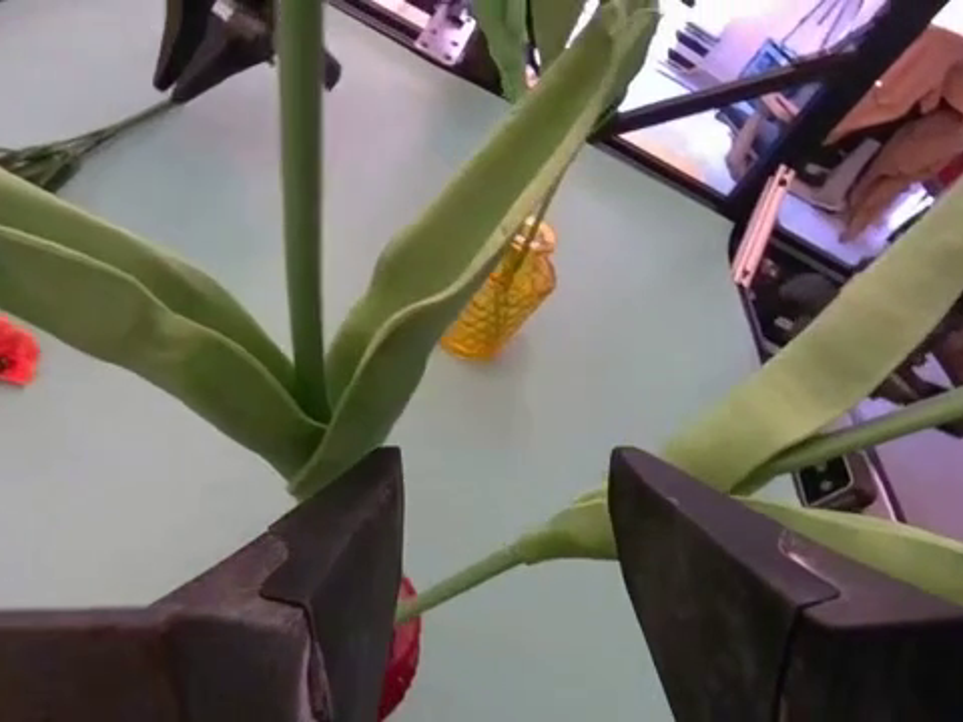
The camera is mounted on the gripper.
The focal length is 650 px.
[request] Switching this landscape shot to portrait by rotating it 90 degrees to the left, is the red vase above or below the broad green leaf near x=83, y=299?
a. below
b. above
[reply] b
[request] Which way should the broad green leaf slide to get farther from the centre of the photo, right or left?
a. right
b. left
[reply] b
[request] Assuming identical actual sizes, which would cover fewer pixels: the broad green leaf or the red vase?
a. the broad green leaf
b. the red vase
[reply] b
